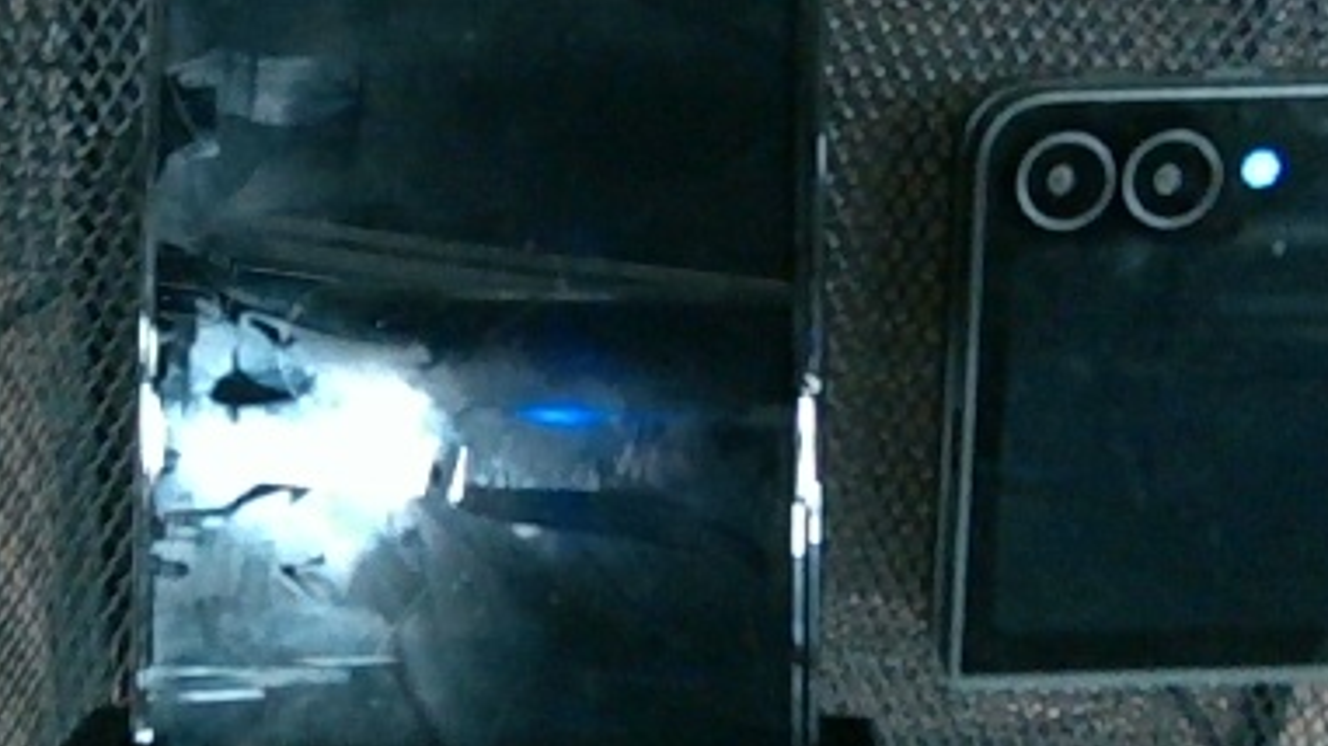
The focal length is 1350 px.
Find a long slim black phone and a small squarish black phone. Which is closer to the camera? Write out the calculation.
Long slim black phone: at (472, 311), depth ≈ 14.7 cm
Small squarish black phone: at (1242, 381), depth ≈ 17.3 cm
Compare the depths: 14.7 < 17.3
Closer to the camera: long slim black phone
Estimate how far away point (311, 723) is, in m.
0.145
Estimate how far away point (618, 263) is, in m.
0.146
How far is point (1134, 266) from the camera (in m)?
0.171
